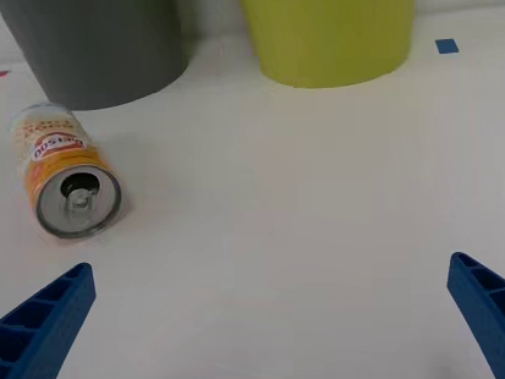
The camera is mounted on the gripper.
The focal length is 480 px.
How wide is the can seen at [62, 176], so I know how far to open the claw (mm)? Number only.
49
